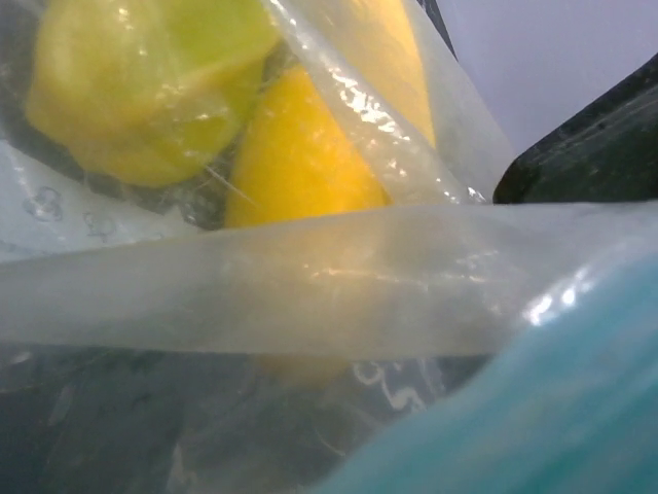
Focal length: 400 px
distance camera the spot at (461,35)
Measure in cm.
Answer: Depth: 48.1 centimetres.
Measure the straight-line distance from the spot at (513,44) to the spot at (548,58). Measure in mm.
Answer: ~43 millimetres
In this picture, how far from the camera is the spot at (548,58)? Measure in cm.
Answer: Somewhere near 46.3 centimetres.
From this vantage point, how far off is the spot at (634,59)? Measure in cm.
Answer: 43.4 centimetres, roughly.
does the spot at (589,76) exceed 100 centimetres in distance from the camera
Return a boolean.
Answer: false
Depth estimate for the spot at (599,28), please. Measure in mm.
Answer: Somewhere near 430 millimetres.
